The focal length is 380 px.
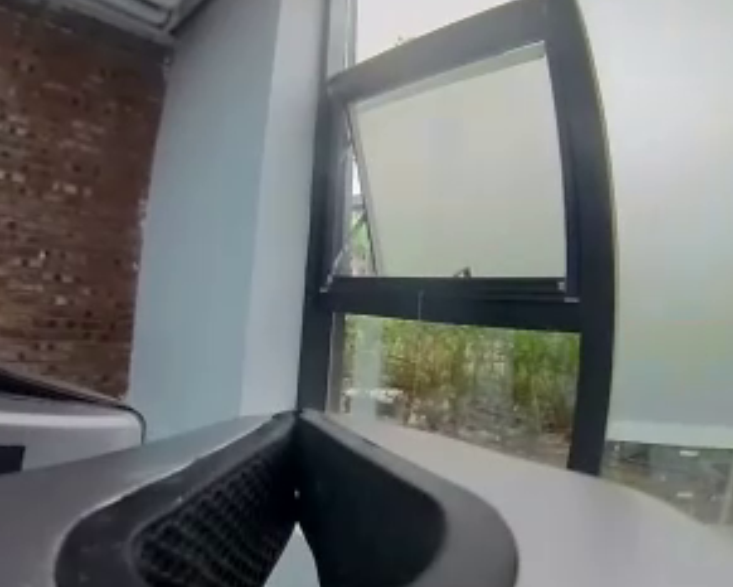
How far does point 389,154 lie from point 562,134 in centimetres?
62.1

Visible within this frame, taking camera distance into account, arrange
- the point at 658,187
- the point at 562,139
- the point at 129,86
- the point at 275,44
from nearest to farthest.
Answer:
the point at 658,187
the point at 562,139
the point at 275,44
the point at 129,86

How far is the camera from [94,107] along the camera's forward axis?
1.60 m

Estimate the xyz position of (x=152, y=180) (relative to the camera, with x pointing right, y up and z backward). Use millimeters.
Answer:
(-1203, 626, -1879)

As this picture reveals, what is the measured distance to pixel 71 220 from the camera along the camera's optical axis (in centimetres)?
158.7

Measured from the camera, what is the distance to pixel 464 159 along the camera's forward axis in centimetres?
116.9

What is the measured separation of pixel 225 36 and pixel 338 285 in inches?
51.68

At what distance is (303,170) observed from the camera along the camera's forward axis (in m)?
1.36

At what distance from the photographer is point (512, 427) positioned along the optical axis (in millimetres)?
1041

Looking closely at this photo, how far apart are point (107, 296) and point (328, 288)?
4.272ft

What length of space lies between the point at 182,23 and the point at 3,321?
6.726 ft

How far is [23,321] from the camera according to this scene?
4.696 ft

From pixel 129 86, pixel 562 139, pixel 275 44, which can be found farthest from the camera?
pixel 129 86

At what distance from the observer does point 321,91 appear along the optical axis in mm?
1405

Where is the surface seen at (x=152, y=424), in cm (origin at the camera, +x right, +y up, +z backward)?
(-100.5, -66.2, -164.7)

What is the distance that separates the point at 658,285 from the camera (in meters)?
0.80

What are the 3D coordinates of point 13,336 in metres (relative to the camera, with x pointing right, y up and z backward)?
(-1.676, -0.266, -1.396)

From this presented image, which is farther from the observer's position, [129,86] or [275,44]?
[129,86]

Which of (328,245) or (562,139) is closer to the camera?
(562,139)

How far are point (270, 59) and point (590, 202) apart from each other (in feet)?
3.82

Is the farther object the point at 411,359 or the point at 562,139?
the point at 411,359

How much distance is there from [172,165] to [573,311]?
1.81 m

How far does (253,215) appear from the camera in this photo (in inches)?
47.99
